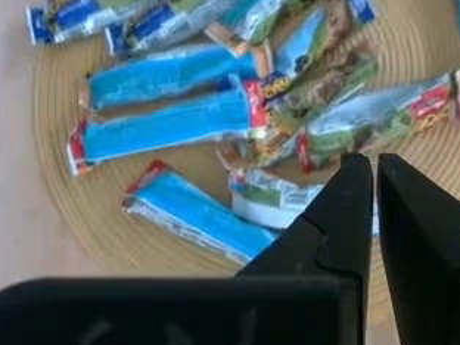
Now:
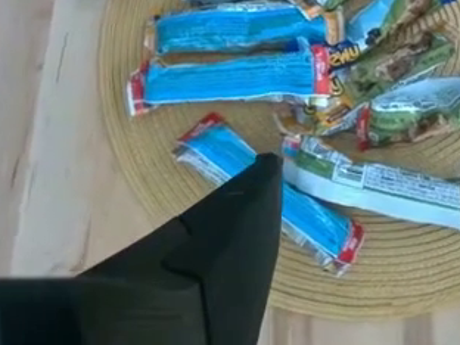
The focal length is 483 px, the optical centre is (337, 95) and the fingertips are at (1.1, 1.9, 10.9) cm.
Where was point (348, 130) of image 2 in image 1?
[290, 157]
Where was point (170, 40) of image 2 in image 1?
[104, 96]
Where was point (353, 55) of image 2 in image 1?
[283, 84]
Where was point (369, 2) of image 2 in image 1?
[293, 32]
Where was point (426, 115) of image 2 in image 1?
[361, 131]
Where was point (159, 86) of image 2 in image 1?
[99, 142]
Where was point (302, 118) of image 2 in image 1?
[245, 152]
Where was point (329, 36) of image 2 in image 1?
[259, 69]
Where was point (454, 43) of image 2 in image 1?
[378, 59]
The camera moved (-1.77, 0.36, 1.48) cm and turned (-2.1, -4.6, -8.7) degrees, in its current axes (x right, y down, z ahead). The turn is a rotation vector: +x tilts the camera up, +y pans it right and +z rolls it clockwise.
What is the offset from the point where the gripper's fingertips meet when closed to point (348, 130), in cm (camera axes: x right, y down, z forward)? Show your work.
Same point in image 1: (290, 157)
Lens distortion: small
Without the rotation = (290, 157) rotated by (2.1, 4.6, 8.7) degrees = (321, 134)
Shift in x = 321 - 348 = -27 px
Pixels from centre = 321 - 337 = -16 px
Depth = (focal length * move right - pixels from centre * move ahead) / shift = (483 * (-1.77) - (-16) * 1.48) / (-27) = (-854.91 - (-23.68)) / (-27) = -831.23 / (-27) = 30.8 cm
Right of the camera = (x - centre x) * depth / focal length = (348 - 337) * 30.8 / 483 = 0.7 cm
Down from the camera = (y - centre y) * depth / focal length = (130 - 95) * 30.8 / 483 = 2.2 cm
From the fingertips = (right, down, depth) - fingertips = (0.7, 2.2, 30.8) - (1.1, 1.9, 10.9) = (-0.4, 0.3, 19.9) cm
Between the fingers? no
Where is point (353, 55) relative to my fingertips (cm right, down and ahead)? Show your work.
Same point in image 1: (283, 84)
Lens distortion: small
Without the rotation = (283, 84) rotated by (2.1, 4.6, 8.7) degrees = (325, 61)
Shift in x = 325 - 353 = -28 px
Pixels from centre = 325 - 337 = -12 px
Depth = (focal length * move right - pixels from centre * move ahead) / shift = (483 * (-1.77) - (-12) * 1.48) / (-28) = (-854.91 - (-17.76)) / (-28) = -837.15 / (-28) = 29.9 cm
Right of the camera = (x - centre x) * depth / focal length = (353 - 337) * 29.9 / 483 = 1.0 cm
Down from the camera = (y - centre y) * depth / focal length = (55 - 95) * 29.9 / 483 = -2.5 cm
From the fingertips = (right, down, depth) - fingertips = (1.0, -2.5, 29.9) - (1.1, 1.9, 10.9) = (-0.1, -4.4, 19.0) cm
Between the fingers? no
